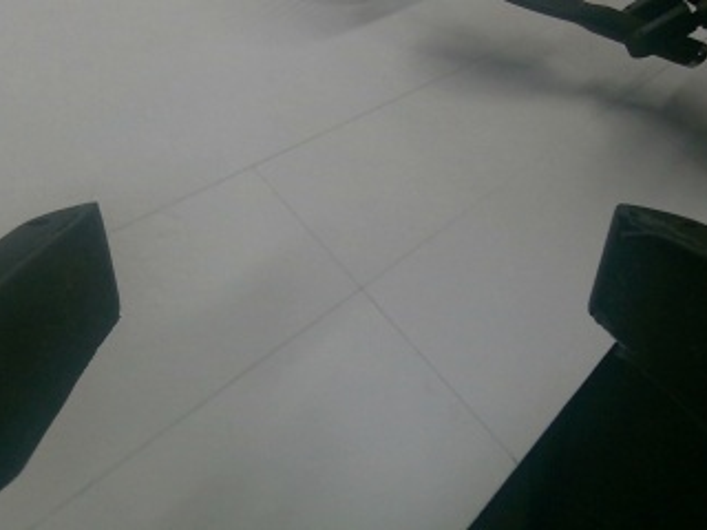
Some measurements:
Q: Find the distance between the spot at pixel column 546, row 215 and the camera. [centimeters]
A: 31.0 centimeters
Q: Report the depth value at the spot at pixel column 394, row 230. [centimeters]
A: 27.0 centimeters
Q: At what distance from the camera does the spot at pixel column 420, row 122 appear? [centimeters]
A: 32.4 centimeters
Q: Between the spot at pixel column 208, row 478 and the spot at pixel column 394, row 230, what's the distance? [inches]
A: 6.1 inches
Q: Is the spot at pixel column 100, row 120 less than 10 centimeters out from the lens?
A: nope
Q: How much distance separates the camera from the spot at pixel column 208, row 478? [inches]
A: 7.1 inches
